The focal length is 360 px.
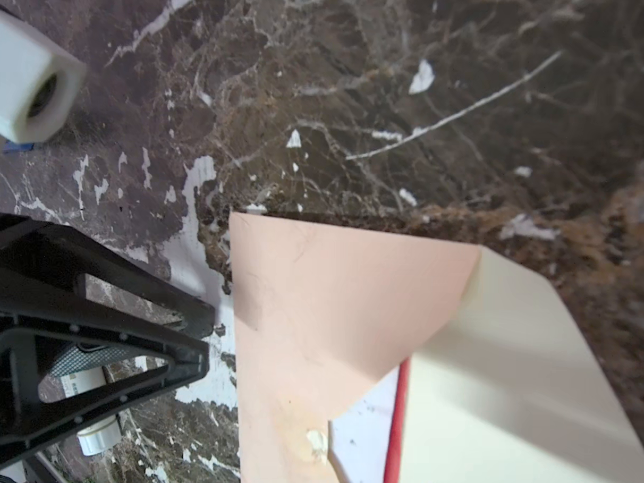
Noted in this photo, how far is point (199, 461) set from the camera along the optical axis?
0.217m

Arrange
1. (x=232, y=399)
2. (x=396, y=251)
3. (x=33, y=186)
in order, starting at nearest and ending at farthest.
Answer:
(x=396, y=251) < (x=232, y=399) < (x=33, y=186)

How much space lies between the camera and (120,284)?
0.167 metres

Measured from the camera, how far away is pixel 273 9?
5.50 inches

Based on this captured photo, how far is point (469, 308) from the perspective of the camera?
0.353 ft

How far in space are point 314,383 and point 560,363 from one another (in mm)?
91

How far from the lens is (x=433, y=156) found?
0.110 meters

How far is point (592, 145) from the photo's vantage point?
0.087 metres

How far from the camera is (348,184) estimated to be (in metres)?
0.130

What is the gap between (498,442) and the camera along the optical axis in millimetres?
106

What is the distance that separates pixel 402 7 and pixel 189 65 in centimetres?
10.3

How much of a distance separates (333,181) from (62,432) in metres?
0.130

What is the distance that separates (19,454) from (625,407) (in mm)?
191

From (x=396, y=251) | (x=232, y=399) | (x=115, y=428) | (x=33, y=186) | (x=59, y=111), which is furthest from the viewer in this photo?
(x=33, y=186)

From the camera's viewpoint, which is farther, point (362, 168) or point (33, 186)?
point (33, 186)

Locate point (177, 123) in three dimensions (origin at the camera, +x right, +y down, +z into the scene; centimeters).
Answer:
(-6.9, -5.3, 18.3)

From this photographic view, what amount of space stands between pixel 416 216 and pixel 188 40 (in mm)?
129

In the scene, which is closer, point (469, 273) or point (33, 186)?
point (469, 273)

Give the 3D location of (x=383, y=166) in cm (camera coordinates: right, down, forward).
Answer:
(2.1, -2.3, 12.1)

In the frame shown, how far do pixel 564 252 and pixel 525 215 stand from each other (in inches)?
0.53

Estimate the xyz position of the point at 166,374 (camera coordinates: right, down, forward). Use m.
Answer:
(-0.062, 0.050, 0.143)

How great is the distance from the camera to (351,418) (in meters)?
0.138

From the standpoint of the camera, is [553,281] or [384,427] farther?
[384,427]
